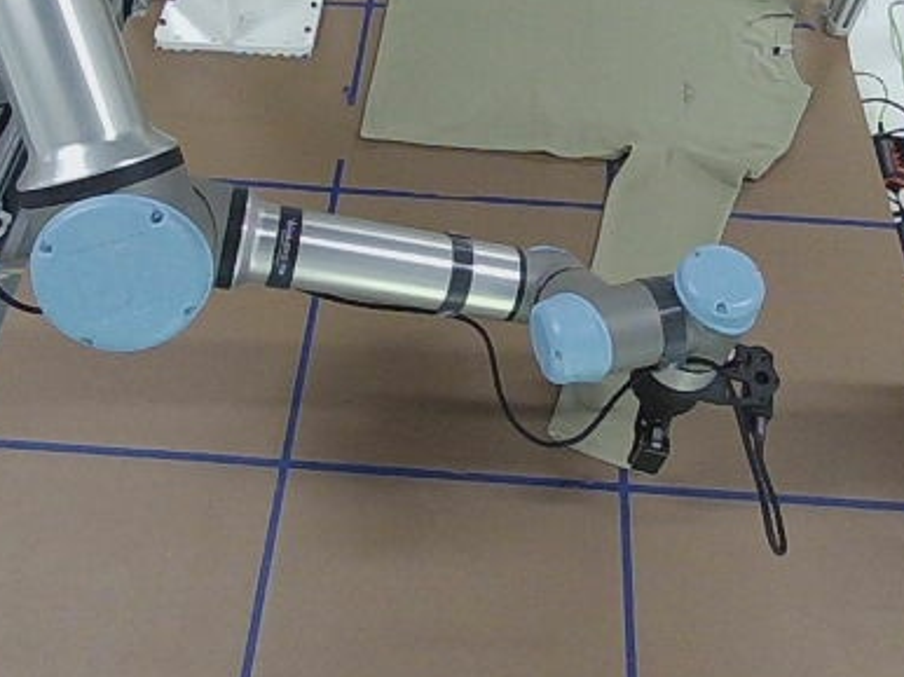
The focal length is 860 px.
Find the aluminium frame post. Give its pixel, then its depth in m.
(839, 5), 1.384 m
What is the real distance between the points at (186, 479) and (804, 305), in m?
0.810
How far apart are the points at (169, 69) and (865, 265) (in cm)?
108.6
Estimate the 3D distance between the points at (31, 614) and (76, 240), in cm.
57.7
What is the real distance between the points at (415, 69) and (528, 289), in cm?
65.8
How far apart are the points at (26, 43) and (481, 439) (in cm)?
67.8
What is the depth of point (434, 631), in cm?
91.6
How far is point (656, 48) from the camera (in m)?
1.411
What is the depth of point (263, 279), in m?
0.783
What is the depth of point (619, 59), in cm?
139.5
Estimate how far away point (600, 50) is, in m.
1.412
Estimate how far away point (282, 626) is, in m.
0.920
